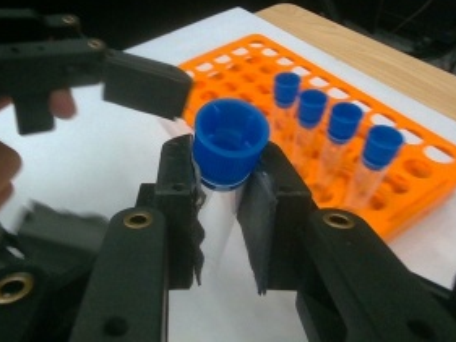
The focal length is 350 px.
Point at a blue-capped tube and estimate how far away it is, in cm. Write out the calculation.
Position in the image: (385, 138)
Opposite edges: (359, 163), (383, 175)
Span in pixels = √((383 - 359)² + (175 - 163)²) = 27 px
Real span ≈ 1.4 cm
Depth = focal length × real span / span in pixels = 350 × 1.4 / 27 = 18.1 cm
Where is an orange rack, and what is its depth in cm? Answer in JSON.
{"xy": [232, 72], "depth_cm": 34.5}
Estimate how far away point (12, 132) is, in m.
0.40
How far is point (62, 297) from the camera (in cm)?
6.3
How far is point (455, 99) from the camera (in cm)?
37.6
